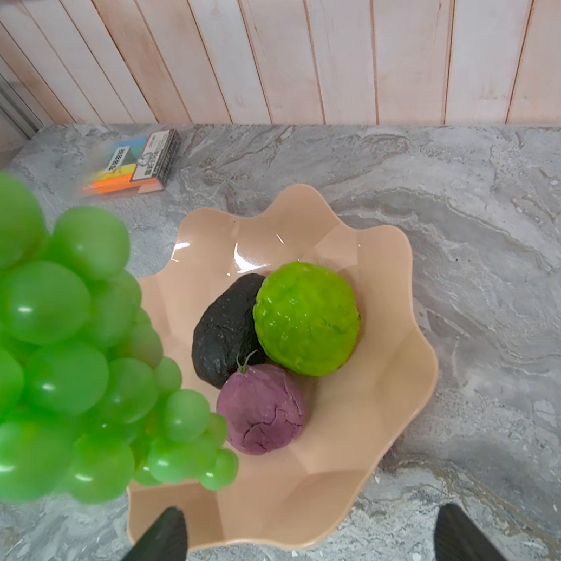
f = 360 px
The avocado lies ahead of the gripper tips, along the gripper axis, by 7in.
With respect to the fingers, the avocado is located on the left.
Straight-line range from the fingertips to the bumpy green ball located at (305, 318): 6in.
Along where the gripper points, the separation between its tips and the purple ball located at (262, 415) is 5in.
